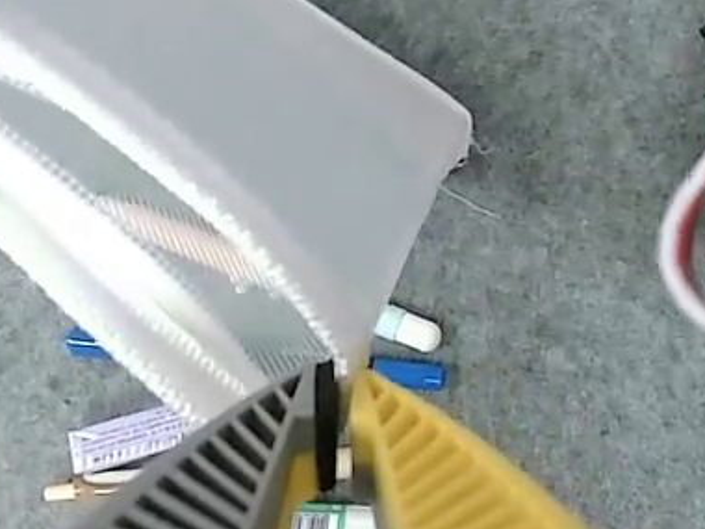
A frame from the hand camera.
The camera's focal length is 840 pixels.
Prompt: In this picture, how far from the camera is the white-tipped stick at pixel (407, 325) (mm)?
Response: The camera is 295 mm from the white-tipped stick at pixel (407, 325).

Prompt: Depth order question: does the point at (462, 273) come after the point at (143, 526) going away from the camera? Write 1 for yes and 0 for no.
Response: 1

Prompt: Which is nearer to us in this shot, the point at (459, 503) or the point at (394, 39)?
Response: The point at (459, 503), it seems.

Prompt: What depth does the camera see the point at (657, 201) at (mm)?
Response: The depth is 295 mm.

Prompt: Camera distance of the point at (477, 416) (mm)?
Response: The depth is 294 mm.

Prompt: Looking at this photo, what's the depth of the point at (613, 288) (mm)?
Response: The camera is 293 mm from the point at (613, 288).

